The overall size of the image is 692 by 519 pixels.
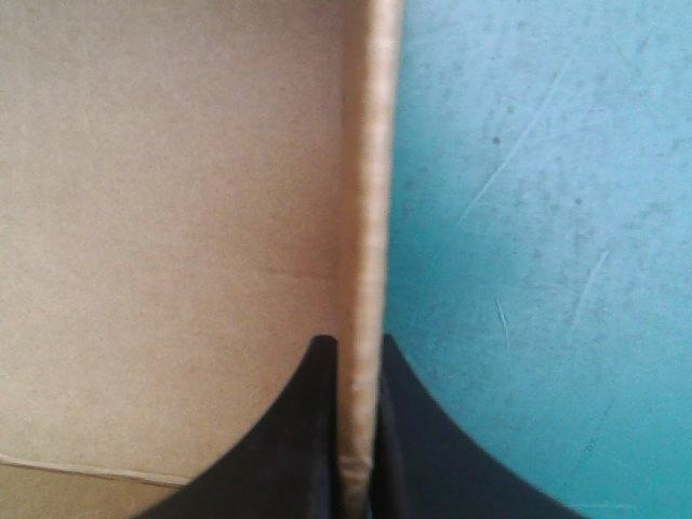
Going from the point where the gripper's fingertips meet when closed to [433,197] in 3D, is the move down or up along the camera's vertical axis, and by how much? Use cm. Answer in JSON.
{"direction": "up", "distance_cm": 4.4}

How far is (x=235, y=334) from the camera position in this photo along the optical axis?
0.17 metres

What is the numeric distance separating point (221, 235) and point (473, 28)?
98 millimetres

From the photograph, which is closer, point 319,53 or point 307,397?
point 307,397

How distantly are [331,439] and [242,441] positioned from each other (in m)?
0.01

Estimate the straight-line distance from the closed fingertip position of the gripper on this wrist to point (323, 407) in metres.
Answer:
0.04

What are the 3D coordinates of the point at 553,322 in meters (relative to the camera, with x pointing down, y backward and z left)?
(0.028, -0.172, -0.067)

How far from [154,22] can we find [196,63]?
0.02m

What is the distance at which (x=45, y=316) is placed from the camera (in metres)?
0.18

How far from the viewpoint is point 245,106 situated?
162 millimetres

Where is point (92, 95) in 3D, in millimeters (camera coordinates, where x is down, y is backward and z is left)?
(-43, -166, 78)

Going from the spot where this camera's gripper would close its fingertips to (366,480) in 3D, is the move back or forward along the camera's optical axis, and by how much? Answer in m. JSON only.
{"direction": "back", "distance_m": 0.028}

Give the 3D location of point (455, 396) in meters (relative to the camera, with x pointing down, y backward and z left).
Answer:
(0.055, -0.181, -0.037)

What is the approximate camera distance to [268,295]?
0.17 m

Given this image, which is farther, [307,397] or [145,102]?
[145,102]

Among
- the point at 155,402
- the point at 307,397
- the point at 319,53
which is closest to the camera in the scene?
the point at 307,397

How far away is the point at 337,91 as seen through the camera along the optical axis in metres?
0.16

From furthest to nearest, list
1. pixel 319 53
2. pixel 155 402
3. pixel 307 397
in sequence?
1. pixel 155 402
2. pixel 319 53
3. pixel 307 397

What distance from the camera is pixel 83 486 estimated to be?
185mm

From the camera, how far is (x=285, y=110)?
0.16 m

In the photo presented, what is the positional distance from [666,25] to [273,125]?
4.56 inches

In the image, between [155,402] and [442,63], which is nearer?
[442,63]

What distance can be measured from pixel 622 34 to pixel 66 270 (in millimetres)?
185

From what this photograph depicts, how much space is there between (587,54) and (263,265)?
0.378ft

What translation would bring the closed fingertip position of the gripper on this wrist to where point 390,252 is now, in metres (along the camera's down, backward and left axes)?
(-0.026, -0.051, -0.014)

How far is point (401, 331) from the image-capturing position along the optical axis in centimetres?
17.8

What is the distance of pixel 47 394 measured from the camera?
0.18 m
